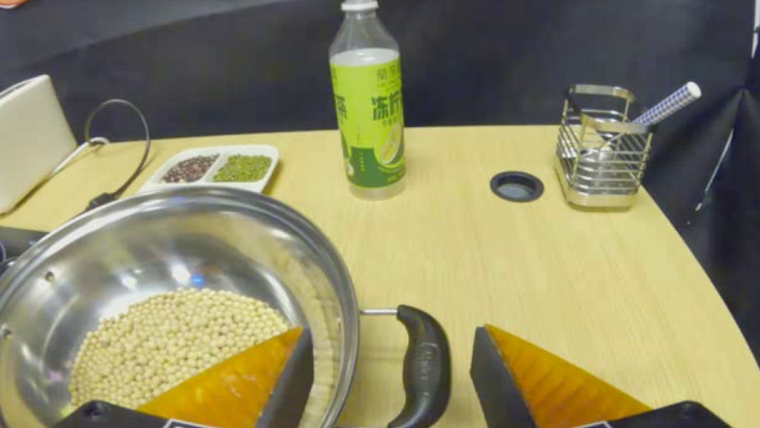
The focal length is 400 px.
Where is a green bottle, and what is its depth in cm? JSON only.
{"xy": [367, 75], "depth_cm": 32.3}
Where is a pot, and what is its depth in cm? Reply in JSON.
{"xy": [212, 237], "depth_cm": 27.5}
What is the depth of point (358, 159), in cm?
37.3
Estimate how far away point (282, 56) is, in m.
0.590
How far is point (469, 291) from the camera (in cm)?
28.1
